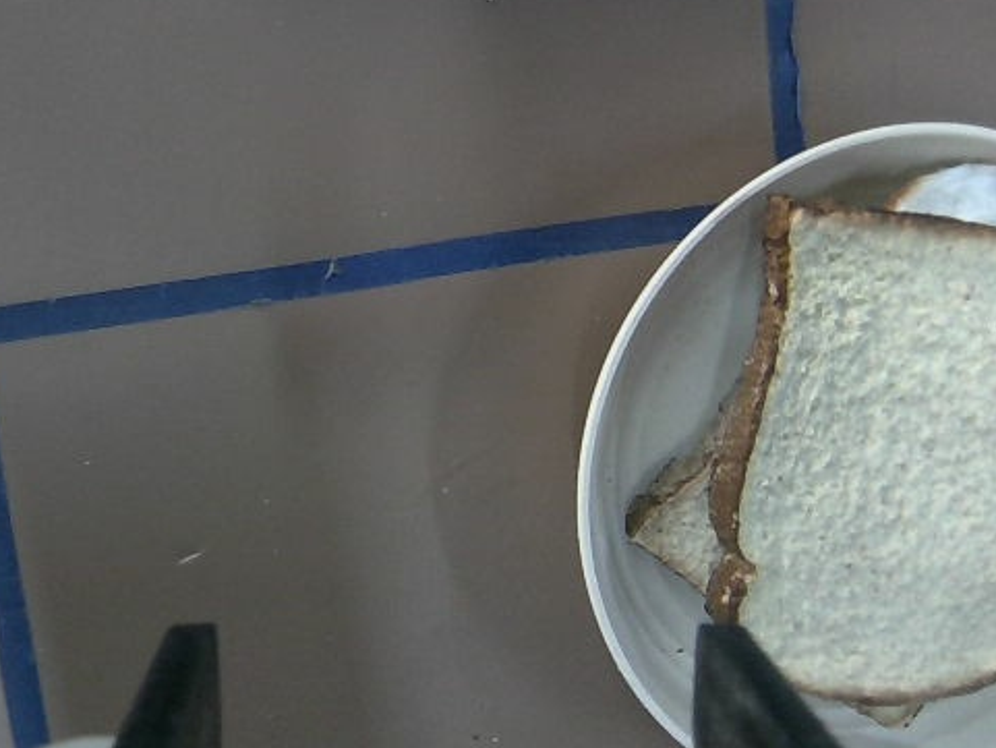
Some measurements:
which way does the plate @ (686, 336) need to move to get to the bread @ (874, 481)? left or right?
Right.
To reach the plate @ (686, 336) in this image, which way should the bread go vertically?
Up.
